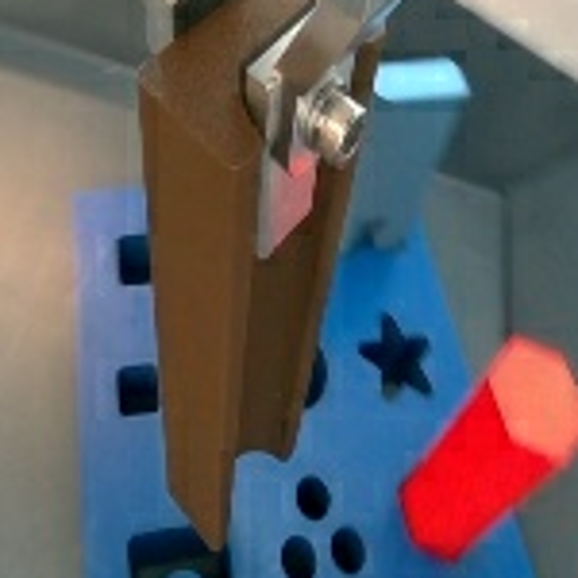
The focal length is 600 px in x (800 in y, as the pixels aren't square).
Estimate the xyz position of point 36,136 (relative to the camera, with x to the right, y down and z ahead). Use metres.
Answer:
(-0.198, -0.090, 0.452)

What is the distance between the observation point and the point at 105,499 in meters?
0.299

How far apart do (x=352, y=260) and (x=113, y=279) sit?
15.2 centimetres

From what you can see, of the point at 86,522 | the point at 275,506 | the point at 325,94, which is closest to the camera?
the point at 325,94

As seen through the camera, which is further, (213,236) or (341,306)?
(341,306)

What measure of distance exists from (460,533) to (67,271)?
27.8 cm

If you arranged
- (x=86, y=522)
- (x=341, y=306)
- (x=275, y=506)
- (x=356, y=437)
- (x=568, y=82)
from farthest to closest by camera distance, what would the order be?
(x=568, y=82)
(x=341, y=306)
(x=356, y=437)
(x=275, y=506)
(x=86, y=522)

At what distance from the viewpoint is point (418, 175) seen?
365 millimetres

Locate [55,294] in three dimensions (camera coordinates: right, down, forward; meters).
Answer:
(-0.160, 0.003, 0.398)

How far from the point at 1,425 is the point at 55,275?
89mm

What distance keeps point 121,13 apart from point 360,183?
0.253 metres

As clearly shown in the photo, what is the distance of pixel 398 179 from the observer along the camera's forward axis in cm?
36.3

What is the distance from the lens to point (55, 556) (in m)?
0.328

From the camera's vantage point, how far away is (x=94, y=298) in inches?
13.65

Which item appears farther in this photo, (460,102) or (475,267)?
(475,267)

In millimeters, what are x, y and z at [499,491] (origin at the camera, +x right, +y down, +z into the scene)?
(88, 64, 267)

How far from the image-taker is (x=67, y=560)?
32.9 centimetres

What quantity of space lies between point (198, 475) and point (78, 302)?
0.567 feet

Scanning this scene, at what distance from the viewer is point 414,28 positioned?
18.05 inches

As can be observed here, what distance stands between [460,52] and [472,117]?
0.043 m

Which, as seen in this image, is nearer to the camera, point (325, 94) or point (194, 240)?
point (325, 94)

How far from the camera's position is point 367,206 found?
372 mm

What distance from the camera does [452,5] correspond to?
1.463 ft
